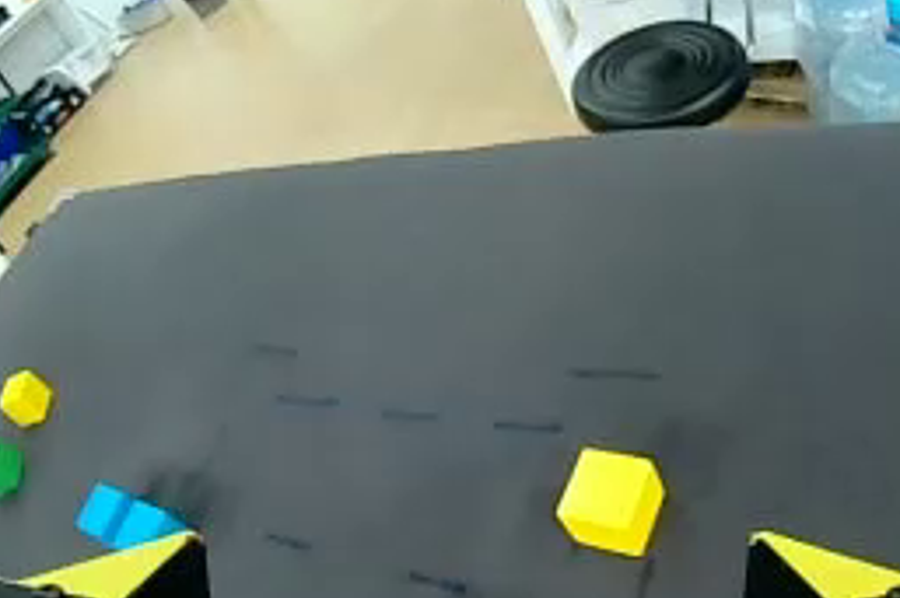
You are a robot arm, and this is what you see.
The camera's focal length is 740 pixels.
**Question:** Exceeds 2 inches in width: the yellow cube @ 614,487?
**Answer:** no

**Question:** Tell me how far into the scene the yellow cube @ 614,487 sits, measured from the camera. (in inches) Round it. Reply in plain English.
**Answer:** About 11 inches from the camera.

